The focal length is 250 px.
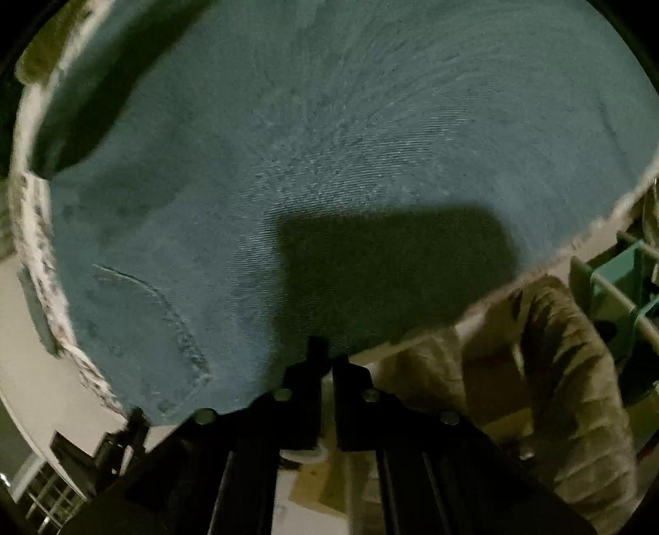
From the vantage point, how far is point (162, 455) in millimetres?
48
